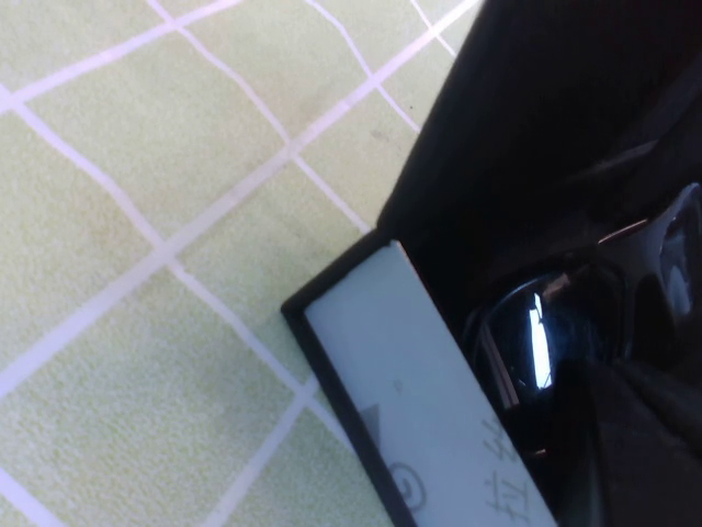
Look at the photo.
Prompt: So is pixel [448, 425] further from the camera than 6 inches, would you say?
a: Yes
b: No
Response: b: No

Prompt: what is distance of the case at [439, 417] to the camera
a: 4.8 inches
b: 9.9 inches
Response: a: 4.8 inches

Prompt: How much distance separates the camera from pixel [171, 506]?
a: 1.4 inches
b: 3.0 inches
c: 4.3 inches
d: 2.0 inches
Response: c: 4.3 inches

